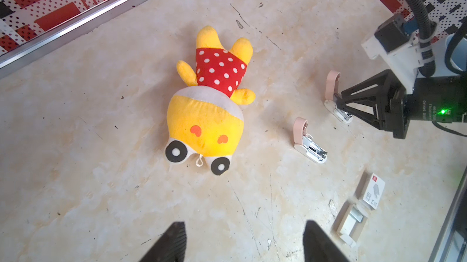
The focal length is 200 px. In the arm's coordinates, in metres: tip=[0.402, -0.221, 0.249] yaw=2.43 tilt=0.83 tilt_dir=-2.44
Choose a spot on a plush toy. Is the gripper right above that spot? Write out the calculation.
Plush toy: at (205, 117)
Where the gripper would land: (216, 209)
Error right in the picture ≈ -0.023 m
Error up in the picture ≈ 0.112 m
Picture right, in the arm's axes = (cos(yaw), sin(yaw)) = (cos(2.43), sin(2.43)) = (-0.757, 0.653)
Picture up, in the arm's axes = (-sin(yaw), cos(yaw)) = (-0.653, -0.757)
Move = error right · picture right + error up · picture up = -0.023 · (-0.757, 0.653) + 0.112 · (-0.653, -0.757) = (-0.056, -0.100) m
Target = tip + move = (0.402, -0.221) + (-0.056, -0.100) = (0.346, -0.321) m
Distance to move = √((-0.056)² + (-0.100)²) = 0.115 m
Lined up (within 0.02 m)? 0.115 ≥ 0.02, so no
